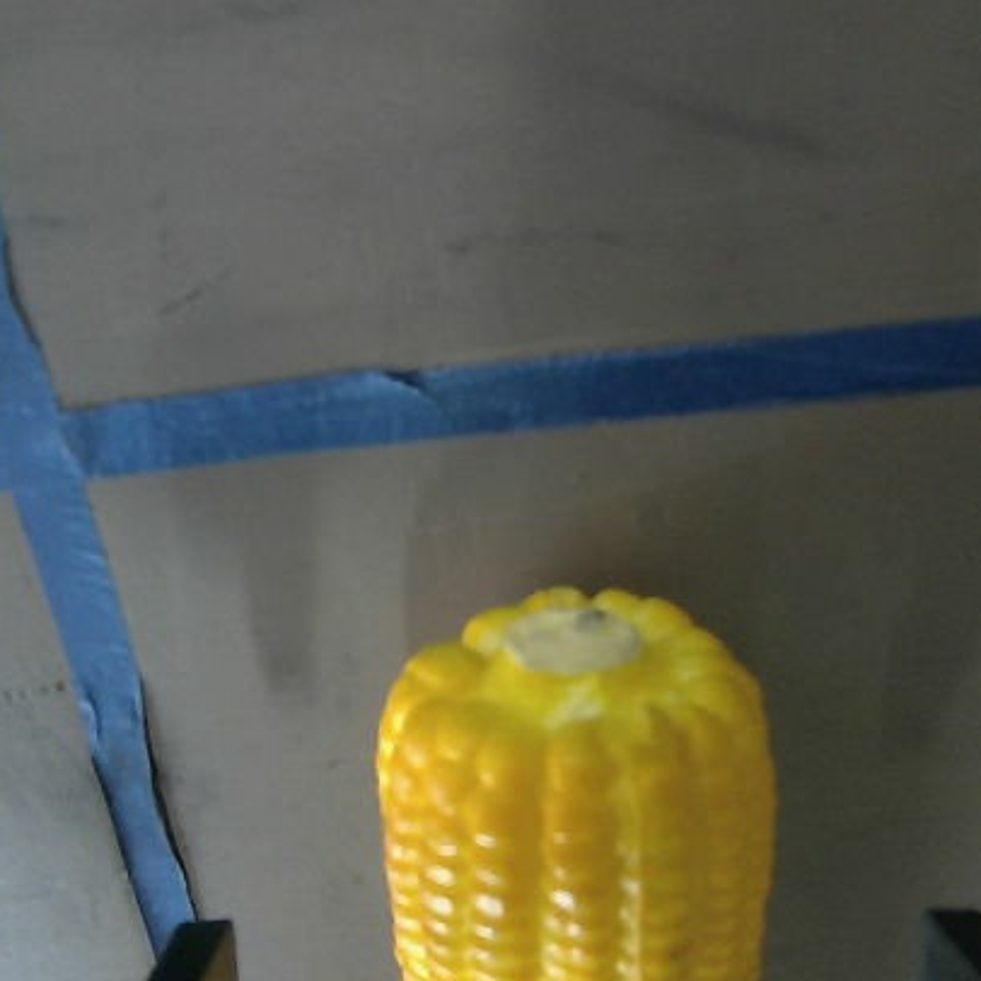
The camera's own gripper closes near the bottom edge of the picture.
1. Teleop question: on the wrist feed, do I drive up or down to aim at the corn @ <581, 784>?
Up
